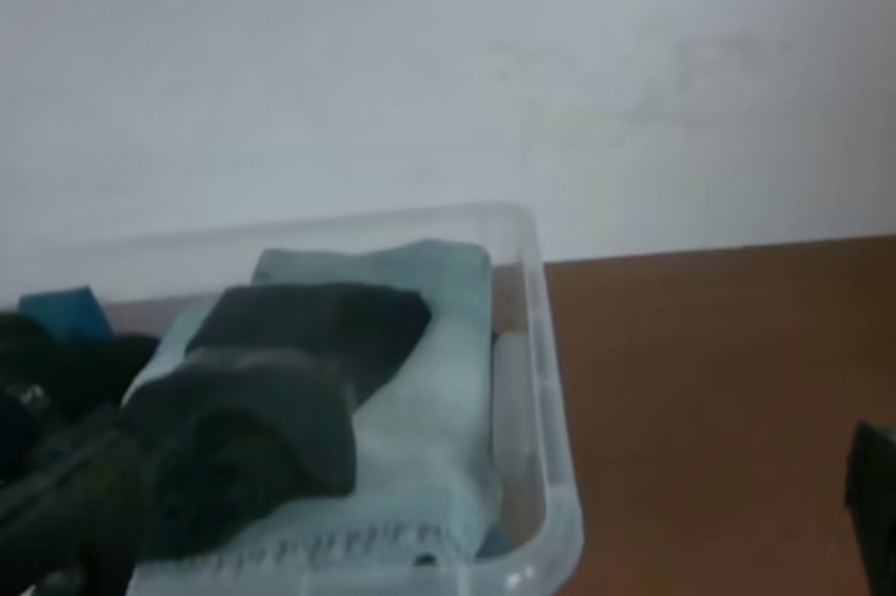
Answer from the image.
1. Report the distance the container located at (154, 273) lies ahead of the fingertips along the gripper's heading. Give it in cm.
31.4
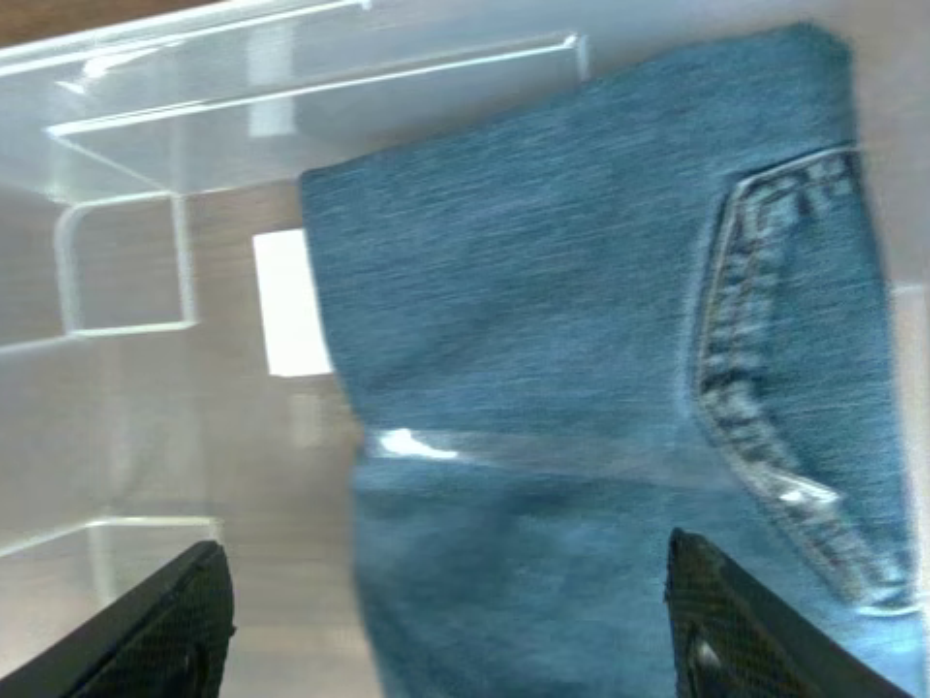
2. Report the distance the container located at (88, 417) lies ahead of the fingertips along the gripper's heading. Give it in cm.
21.9
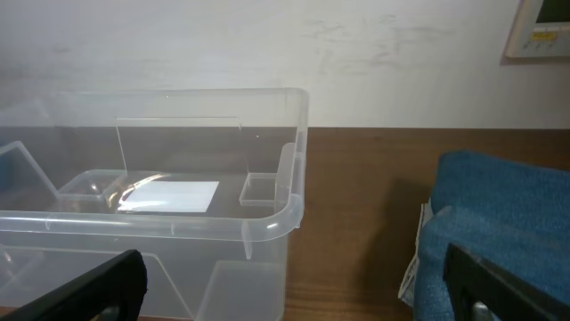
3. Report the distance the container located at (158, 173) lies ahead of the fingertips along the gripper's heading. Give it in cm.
34.1
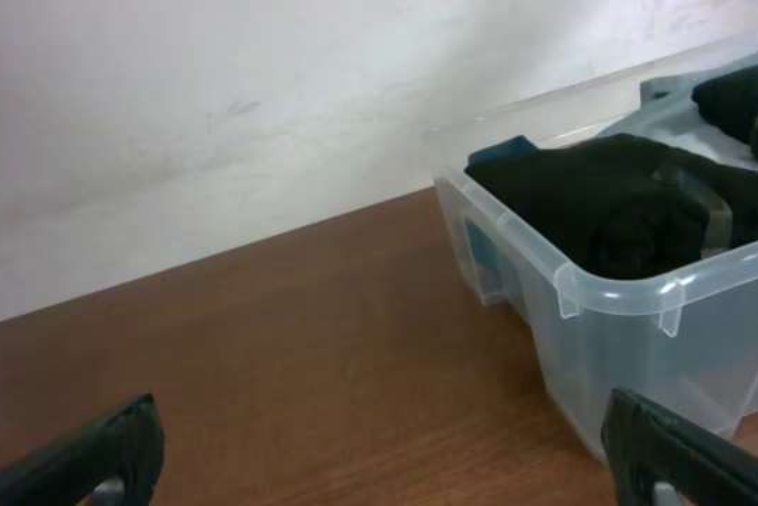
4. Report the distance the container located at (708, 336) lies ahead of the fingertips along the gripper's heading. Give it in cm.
9.1
